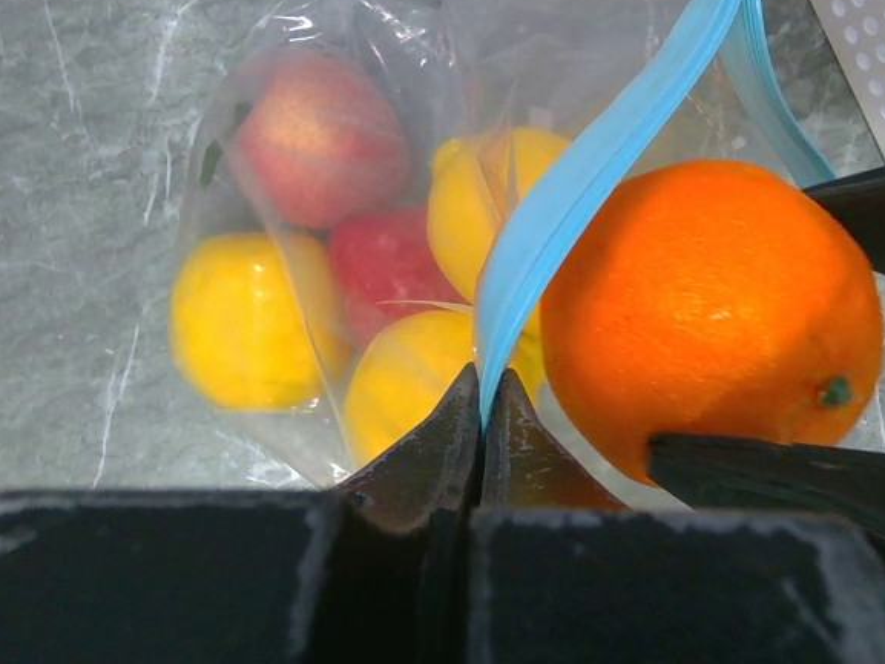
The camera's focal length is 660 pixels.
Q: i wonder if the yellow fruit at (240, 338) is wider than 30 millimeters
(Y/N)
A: Y
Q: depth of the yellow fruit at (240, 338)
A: ~248 millimeters
